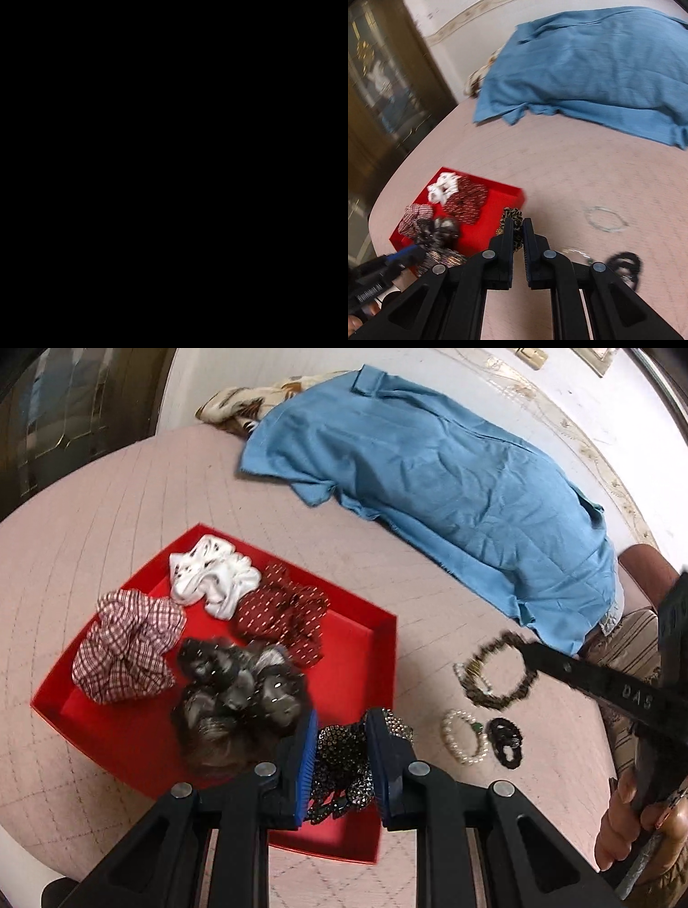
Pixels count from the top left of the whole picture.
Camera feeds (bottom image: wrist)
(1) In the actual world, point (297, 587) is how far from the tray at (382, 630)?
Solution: 10.2 centimeters.
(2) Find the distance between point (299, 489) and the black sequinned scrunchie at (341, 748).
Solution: 45.8 centimeters.
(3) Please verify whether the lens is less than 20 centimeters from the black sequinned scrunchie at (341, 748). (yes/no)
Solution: Yes.
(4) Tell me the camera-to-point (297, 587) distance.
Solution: 25.5 centimeters.
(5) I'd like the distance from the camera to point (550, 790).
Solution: 27.1 centimeters.
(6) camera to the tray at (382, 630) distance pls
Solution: 29.7 centimeters.
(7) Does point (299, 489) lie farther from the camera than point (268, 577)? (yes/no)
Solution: Yes.
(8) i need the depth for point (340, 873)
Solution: 13.7 centimeters.
